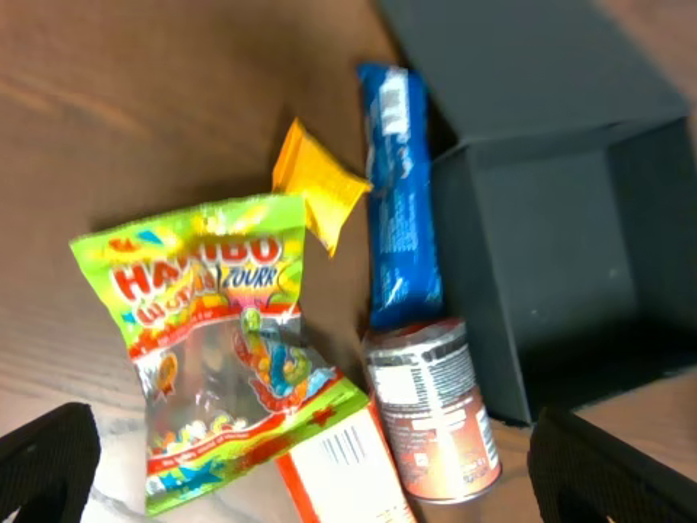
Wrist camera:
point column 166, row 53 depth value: 0.313 meters
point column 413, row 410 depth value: 0.293 meters
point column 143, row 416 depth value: 0.292 meters
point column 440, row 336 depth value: 0.295 meters
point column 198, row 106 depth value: 0.318 meters
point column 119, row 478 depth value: 0.285 meters
